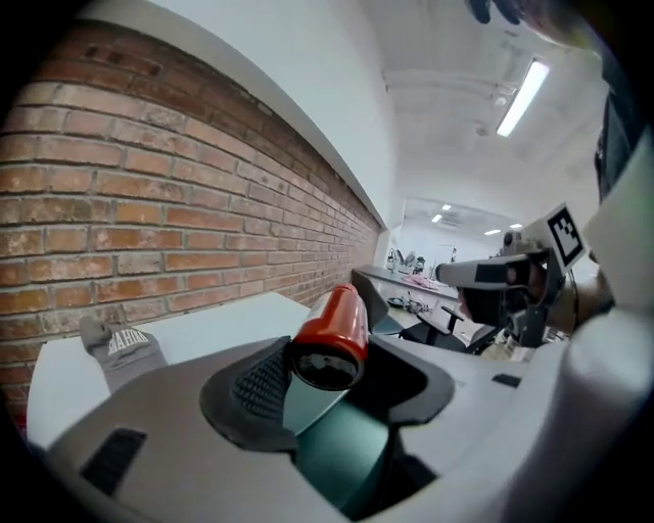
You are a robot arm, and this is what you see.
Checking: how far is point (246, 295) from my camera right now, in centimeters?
55.2 cm
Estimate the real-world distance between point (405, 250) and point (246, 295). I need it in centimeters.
458.3 cm
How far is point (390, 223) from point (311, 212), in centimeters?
257.2 cm
